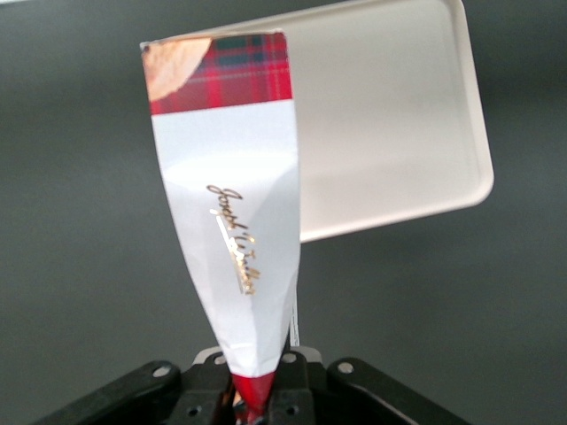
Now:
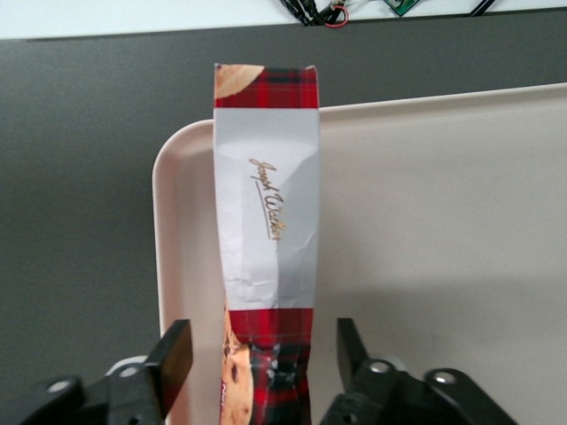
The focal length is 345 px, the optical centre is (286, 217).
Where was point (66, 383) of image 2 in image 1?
on the gripper
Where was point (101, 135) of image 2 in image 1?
[113, 44]
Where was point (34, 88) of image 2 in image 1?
[69, 18]
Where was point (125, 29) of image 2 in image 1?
out of view
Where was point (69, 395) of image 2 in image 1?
on the gripper
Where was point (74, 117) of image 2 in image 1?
[96, 34]
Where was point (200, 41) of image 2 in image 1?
out of view
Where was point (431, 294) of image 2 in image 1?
hidden
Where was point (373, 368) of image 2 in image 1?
on the gripper
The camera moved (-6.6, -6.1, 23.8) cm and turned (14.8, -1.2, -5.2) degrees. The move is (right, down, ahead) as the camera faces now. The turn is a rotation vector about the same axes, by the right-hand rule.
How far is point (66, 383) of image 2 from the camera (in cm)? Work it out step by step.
In image 1: it moves with the camera, so can't triangulate
Depth: about 10.3 cm
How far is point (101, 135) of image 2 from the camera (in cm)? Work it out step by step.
In image 1: (113, 44)
Lens distortion: small
Corrected for the turn = (113, 44) rotated by (-14.8, 1.2, 5.2) degrees = (148, 133)
Disparity in x = 148 - 101 = 47 px
Pixels from centre = 148 - 286 = -138 px
Depth = (focal length * move right - pixels from centre * move ahead) / disparity = (345 * (-6.6) - (-138) * 23.8) / 47 = (-2277 - (-3284.4)) / 47 = 1007.4 / 47 = 21.4 cm
